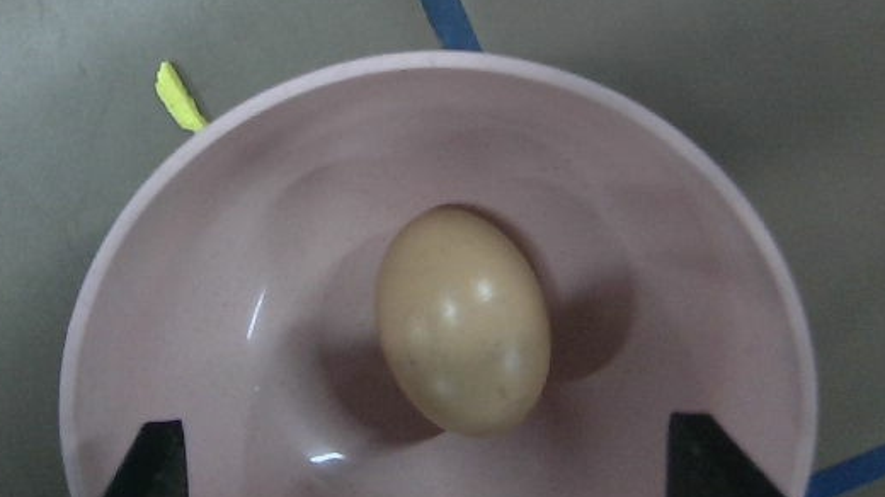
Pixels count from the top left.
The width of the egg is 1.6 inches.
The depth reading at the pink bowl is 8.1 inches.
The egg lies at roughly 7.4 inches from the camera.
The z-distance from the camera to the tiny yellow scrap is 8.3 inches.
